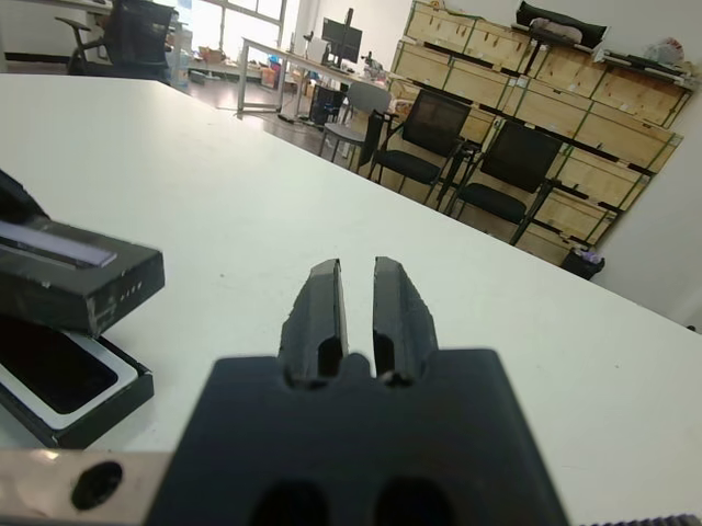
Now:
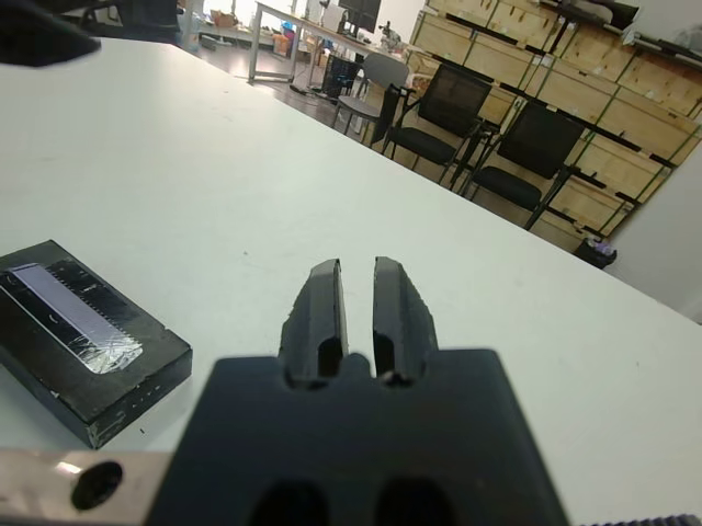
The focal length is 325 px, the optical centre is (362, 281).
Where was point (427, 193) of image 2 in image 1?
[408, 211]
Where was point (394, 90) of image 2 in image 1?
[377, 115]
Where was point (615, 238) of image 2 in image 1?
[602, 246]
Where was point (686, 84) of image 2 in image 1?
[657, 96]
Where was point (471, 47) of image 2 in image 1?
[449, 72]
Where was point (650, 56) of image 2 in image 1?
[621, 71]
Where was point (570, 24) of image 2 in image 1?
[542, 46]
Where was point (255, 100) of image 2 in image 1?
[239, 130]
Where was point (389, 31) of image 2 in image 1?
[371, 60]
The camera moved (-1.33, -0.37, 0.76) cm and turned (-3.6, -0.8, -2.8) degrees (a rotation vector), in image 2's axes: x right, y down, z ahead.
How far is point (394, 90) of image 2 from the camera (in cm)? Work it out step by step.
Same point in image 1: (377, 115)
Lens distortion: small
Corrected for the turn = (377, 115) rotated by (3.6, 0.8, 2.8) degrees = (391, 89)
Parallax in x = 391 - 394 = -3 px, too small to triangulate
Depth: about 213.3 cm
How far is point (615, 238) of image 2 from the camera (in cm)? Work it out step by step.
Same point in image 1: (602, 246)
Lens distortion: small
Corrected for the turn = (602, 246) rotated by (3.6, 0.8, 2.8) degrees = (613, 237)
Parallax in x = 613 - 615 = -2 px, too small to triangulate
Depth: about 217.7 cm
